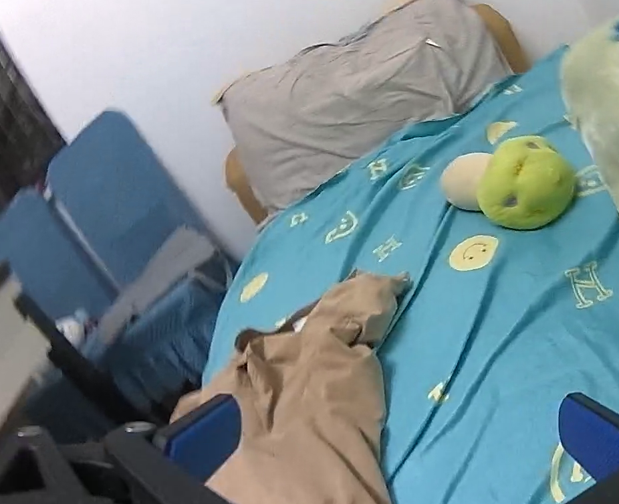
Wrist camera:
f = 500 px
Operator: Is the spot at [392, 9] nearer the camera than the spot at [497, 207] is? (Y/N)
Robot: N
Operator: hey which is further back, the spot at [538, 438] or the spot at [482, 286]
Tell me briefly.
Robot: Farther: the spot at [482, 286]
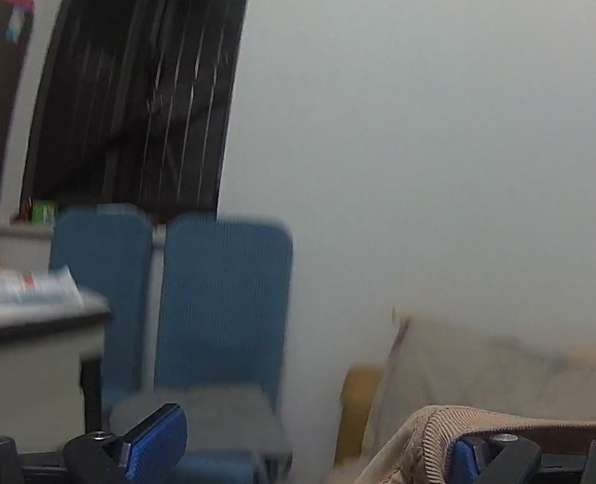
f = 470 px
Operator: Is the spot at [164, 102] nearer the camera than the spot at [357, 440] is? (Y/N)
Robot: N
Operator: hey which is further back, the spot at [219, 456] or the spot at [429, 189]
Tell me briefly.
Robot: Farther: the spot at [429, 189]
